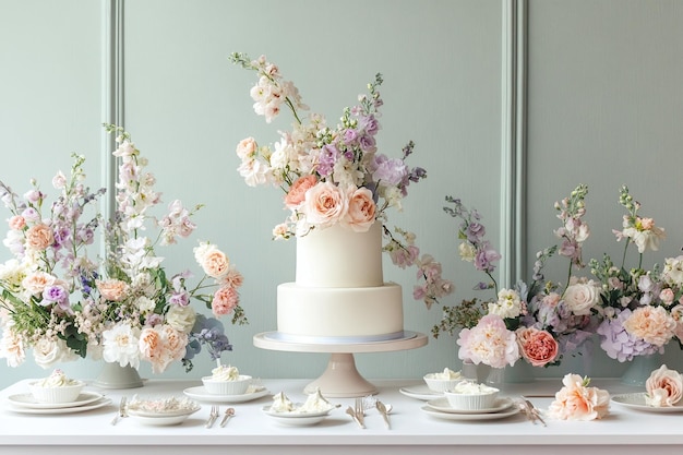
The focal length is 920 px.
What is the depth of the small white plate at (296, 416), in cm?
191.3
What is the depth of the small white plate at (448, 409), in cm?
202.7
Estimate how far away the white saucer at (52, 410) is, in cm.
204.1
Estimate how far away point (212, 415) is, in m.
1.993
